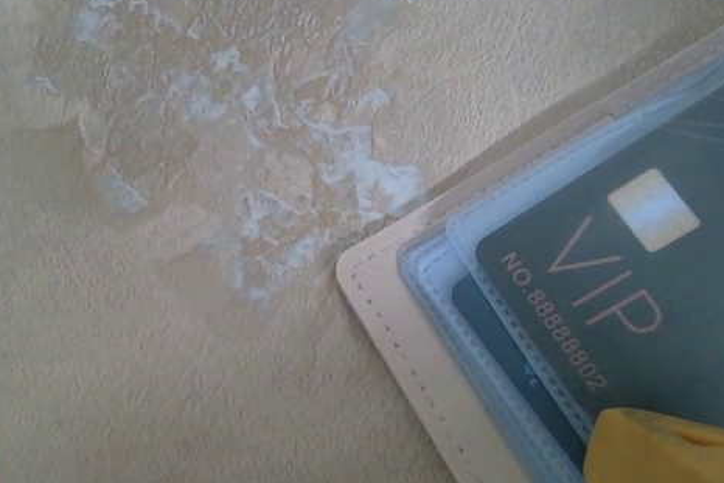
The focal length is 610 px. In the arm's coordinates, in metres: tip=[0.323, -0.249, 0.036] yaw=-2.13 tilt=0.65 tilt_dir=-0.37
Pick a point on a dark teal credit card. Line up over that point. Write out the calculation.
Dark teal credit card: at (637, 278)
Spot straight below the gripper: (297, 424)
Offset right in the picture ≈ 0.056 m
Offset up in the picture ≈ 0.025 m
Picture right, in the arm's axes = (cos(yaw), sin(yaw)) = (cos(-2.13), sin(-2.13)) = (-0.531, -0.848)
Picture up, in the arm's axes = (-sin(yaw), cos(yaw)) = (0.848, -0.531)
Move = offset right · picture right + offset up · picture up = 0.056 · (-0.531, -0.848) + 0.025 · (0.848, -0.531) = (-0.009, -0.061) m
New position = tip + move = (0.323, -0.249) + (-0.009, -0.061) = (0.314, -0.310) m
Length of the move = √((-0.009)² + (-0.061)²) = 0.062 m
Already lined up (within 0.02 m)? 0.062 ≥ 0.02, so no
